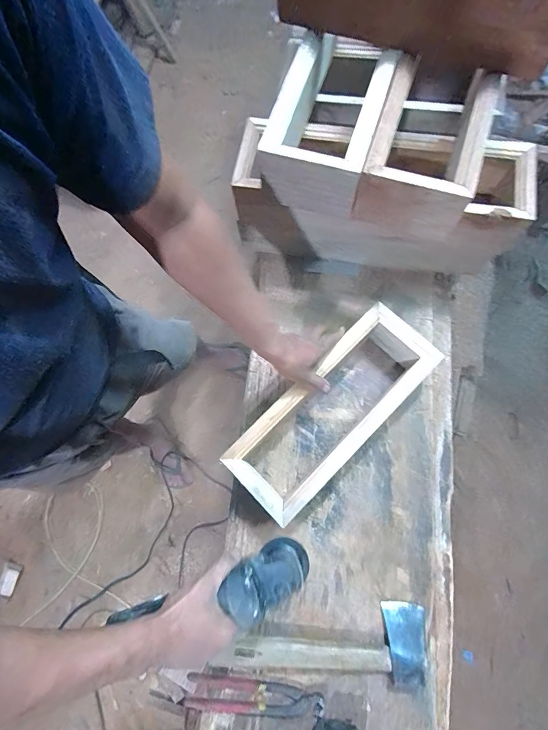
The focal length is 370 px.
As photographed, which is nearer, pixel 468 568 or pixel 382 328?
pixel 382 328

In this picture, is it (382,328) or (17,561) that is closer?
(382,328)

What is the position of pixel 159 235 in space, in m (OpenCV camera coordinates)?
(-0.126, -0.143, 0.403)

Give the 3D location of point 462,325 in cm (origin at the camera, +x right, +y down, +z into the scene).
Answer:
(62.7, -13.0, 122.0)

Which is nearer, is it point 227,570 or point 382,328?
point 227,570

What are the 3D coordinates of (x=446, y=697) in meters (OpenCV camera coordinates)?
(0.293, 0.565, 0.621)

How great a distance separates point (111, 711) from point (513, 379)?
6.424ft

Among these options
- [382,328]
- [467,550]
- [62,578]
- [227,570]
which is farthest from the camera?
[467,550]

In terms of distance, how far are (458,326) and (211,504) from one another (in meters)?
1.035

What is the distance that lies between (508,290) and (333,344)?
1.430 meters

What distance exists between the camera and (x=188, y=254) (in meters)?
0.424

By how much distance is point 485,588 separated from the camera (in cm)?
136.8

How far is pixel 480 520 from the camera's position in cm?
147.1

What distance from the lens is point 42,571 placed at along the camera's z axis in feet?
4.260

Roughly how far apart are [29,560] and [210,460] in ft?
2.447

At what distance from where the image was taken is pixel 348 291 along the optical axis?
0.802m

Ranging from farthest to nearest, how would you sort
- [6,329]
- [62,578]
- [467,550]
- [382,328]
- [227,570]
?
[467,550] → [62,578] → [382,328] → [227,570] → [6,329]

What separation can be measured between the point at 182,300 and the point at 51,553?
1.033m

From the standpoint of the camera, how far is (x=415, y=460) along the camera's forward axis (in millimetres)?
702

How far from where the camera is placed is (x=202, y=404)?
4.512 ft

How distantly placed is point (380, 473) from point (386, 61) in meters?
0.686

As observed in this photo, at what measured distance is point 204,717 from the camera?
61.2cm

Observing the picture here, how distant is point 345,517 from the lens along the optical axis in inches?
26.65
